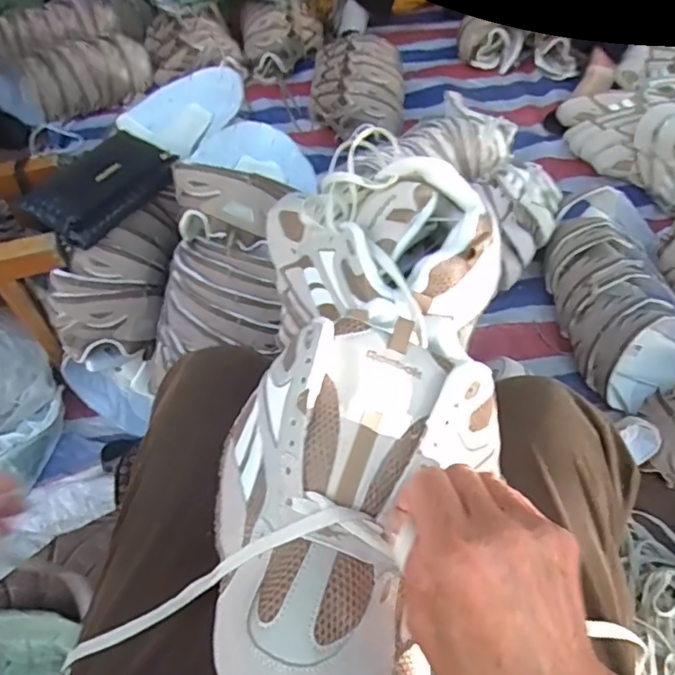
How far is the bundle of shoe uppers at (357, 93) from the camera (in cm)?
128.4
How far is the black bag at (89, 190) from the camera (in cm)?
77.6
